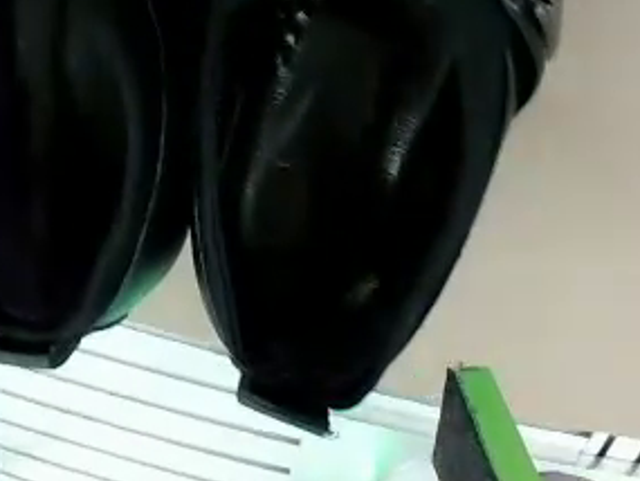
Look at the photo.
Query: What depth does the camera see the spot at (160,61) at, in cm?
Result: It's 16 cm away.
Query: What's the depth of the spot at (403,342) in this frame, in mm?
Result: I'd estimate 195 mm.
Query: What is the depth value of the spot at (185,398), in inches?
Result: The spot at (185,398) sits about 20 in away.
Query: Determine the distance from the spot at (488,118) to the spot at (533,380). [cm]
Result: approx 17 cm
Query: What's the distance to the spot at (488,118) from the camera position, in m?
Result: It's about 0.17 m away.
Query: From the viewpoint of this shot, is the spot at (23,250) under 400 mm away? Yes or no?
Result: yes
